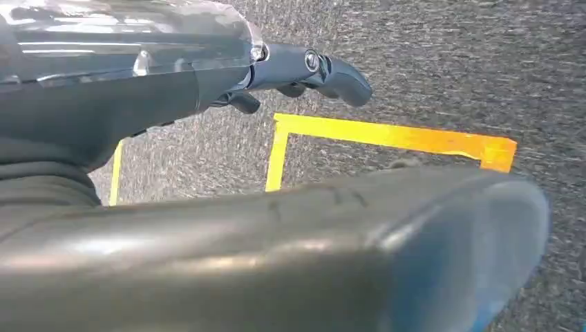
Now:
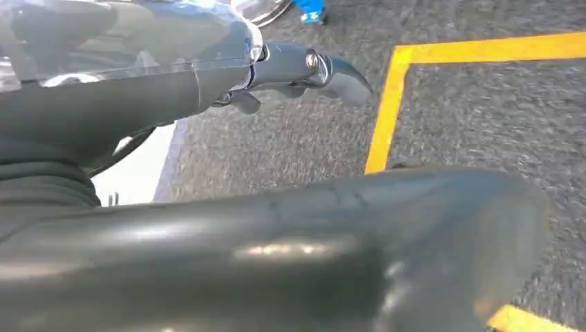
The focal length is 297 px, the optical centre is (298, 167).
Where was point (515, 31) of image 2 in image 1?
out of view
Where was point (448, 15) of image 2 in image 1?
out of view
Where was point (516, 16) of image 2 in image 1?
out of view
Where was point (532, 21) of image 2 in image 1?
out of view
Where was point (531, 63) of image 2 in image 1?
out of view
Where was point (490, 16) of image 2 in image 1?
out of view
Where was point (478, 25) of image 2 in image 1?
out of view
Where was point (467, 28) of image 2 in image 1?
out of view
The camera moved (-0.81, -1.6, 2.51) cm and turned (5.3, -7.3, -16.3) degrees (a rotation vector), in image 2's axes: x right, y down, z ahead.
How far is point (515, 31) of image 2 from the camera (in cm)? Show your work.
In image 1: out of view, so can't triangulate
Estimated depth ~ 24.7 cm
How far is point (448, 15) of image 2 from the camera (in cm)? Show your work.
In image 1: out of view, so can't triangulate
Estimated depth ~ 28.0 cm
